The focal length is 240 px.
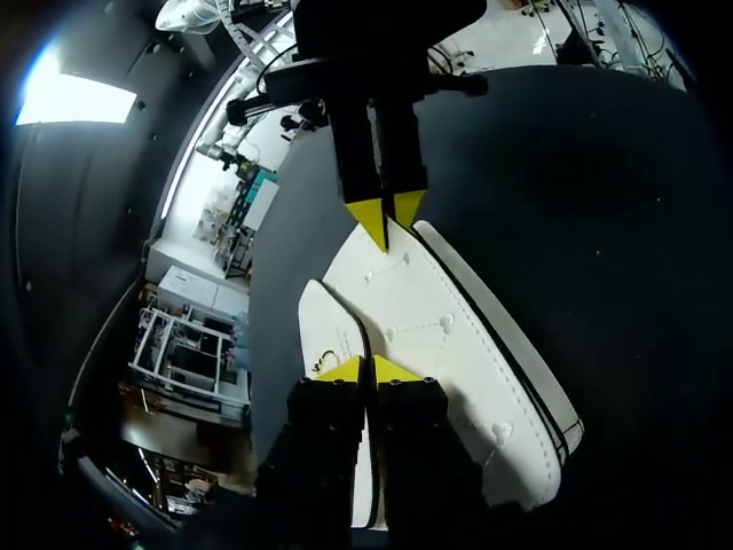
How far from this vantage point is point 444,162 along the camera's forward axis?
0.684 feet

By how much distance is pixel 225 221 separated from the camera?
4.791 meters

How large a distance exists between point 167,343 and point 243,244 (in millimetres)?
2724

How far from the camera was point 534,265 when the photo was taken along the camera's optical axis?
0.376 ft

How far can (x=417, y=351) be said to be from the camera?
0.108 m

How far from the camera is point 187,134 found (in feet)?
11.261

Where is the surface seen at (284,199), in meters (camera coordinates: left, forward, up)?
(0.329, 0.909, 0.292)

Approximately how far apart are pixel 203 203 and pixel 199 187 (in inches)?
15.22

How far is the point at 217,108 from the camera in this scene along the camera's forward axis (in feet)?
11.484

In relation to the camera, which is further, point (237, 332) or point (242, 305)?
point (242, 305)

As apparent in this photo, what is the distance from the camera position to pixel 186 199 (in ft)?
13.752

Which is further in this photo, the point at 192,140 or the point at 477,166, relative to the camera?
the point at 192,140

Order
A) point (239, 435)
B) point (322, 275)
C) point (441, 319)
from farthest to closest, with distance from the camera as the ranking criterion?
point (239, 435) > point (322, 275) > point (441, 319)

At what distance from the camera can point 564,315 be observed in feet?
0.301

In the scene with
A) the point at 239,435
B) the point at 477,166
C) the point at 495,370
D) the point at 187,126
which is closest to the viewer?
the point at 495,370

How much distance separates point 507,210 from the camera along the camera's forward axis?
0.140 meters

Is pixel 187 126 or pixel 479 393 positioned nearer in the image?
pixel 479 393

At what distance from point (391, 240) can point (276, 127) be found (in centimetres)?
559.7

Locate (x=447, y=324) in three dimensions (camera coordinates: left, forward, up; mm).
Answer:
(-34, 96, -22)

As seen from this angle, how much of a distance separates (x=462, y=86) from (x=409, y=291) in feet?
0.440

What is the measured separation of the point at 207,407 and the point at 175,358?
990mm

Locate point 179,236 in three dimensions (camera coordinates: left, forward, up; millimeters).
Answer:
(4419, 4438, 847)

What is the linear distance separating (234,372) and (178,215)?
3767 mm
